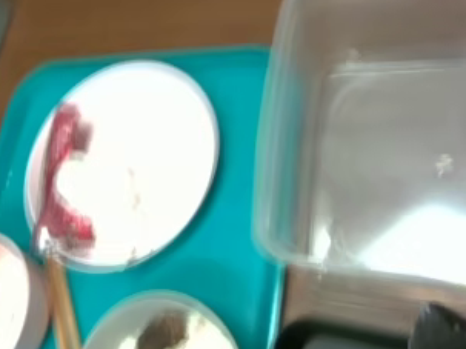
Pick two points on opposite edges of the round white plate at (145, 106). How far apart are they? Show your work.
True size: about 18.1 cm
Opposite edges: (138, 261), (142, 61)
Size in pixels = sqrt((142 - 138)^2 + (261 - 61)^2) = 200 px
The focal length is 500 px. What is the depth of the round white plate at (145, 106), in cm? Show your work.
Distance = focal length * true size / size in pixels = 500 * 18.1 / 200 = 45.2 cm
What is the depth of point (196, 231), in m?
0.40
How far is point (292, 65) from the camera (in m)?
0.32
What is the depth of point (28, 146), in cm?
51.0
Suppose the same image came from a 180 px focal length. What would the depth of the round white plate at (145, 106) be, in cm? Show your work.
Distance = focal length * true size / size in pixels = 180 * 18.1 / 200 = 16.3 cm
